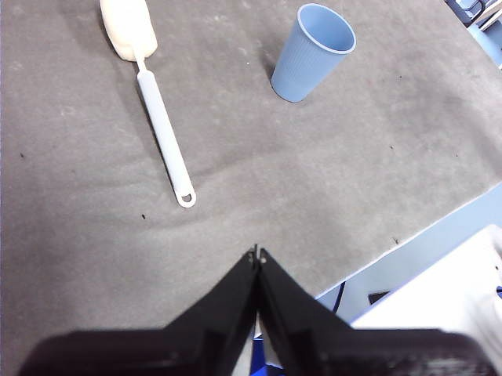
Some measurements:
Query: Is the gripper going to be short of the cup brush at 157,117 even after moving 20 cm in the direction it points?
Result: Yep.
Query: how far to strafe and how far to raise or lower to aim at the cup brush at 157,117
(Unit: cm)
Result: left: 10.9 and up: 0.8
